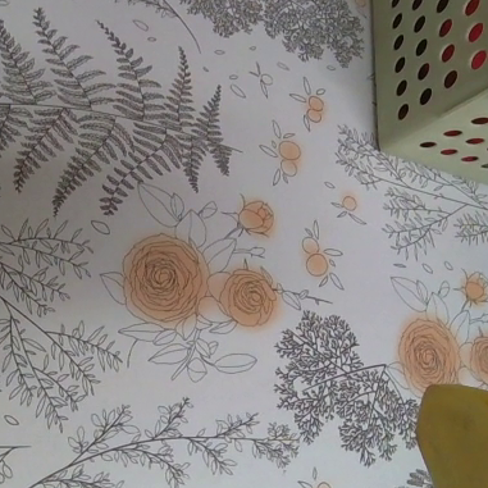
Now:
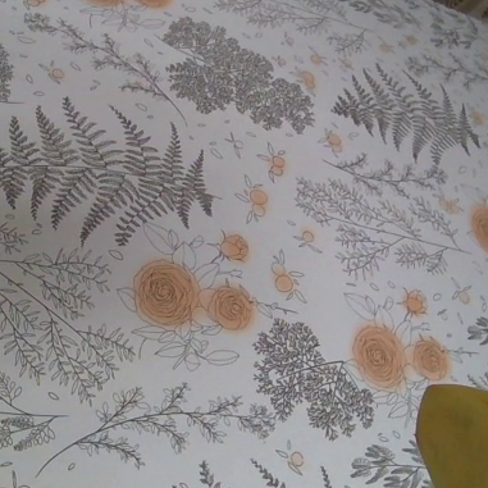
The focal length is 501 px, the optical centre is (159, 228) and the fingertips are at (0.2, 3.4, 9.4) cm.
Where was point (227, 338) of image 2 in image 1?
[242, 338]
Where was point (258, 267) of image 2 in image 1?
[285, 243]
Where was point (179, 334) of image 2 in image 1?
[181, 334]
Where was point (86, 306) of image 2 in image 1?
[58, 298]
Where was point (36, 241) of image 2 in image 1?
out of view
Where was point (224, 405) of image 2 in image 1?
[236, 425]
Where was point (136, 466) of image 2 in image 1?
out of view
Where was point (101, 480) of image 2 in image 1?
out of view
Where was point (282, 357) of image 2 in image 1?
[311, 362]
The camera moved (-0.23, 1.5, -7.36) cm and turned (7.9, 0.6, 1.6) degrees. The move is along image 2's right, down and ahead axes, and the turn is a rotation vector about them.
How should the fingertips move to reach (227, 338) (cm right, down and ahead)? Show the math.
Match in image 1: (242, 338)
Lens distortion: small
Corrected for the turn = (242, 338) rotated by (-7.9, -0.6, -1.6) degrees = (244, 410)
Parallax in y = 410 - 338 = 72 px
Pixels from centre = 410 - 228 = 182 px
Depth = (focal length * move down - pixels from centre * move ahead) / parallax = (501 * 1.5 - 182 * (-7.36)) / 72 = (751.5 - (-1339.52)) / 72 = 2091.02 / 72 = 29.0 cm
Right of the camera = (x - centre x) * depth / focal length = (227 - 159) * 29.0 / 501 = 3.9 cm
Down from the camera = (y - centre y) * depth / focal length = (338 - 228) * 29.0 / 501 = 6.4 cm
From the fingertips = (right, down, depth) - fingertips = (3.9, 6.4, 29.0) - (0.2, 3.4, 9.4) = (3.7, 3.0, 19.6) cm
Between the fingers? no
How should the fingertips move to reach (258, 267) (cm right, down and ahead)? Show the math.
Match in image 1: (285, 243)
Lens distortion: small
Corrected for the turn = (285, 243) rotated by (-7.9, -0.6, -1.6) degrees = (282, 309)
Parallax in y = 309 - 267 = 42 px
Pixels from centre = 309 - 228 = 81 px
Depth = (focal length * move down - pixels from centre * move ahead) / parallax = (501 * 1.5 - 81 * (-7.36)) / 42 = (751.5 - (-596.16)) / 42 = 1347.66 / 42 = 32.1 cm
Right of the camera = (x - centre x) * depth / focal length = (258 - 159) * 32.1 / 501 = 6.3 cm
Down from the camera = (y - centre y) * depth / focal length = (267 - 228) * 32.1 / 501 = 2.5 cm
From the fingertips = (right, down, depth) - fingertips = (6.3, 2.5, 32.1) - (0.2, 3.4, 9.4) = (6.1, -0.9, 22.7) cm
Between the fingers? no
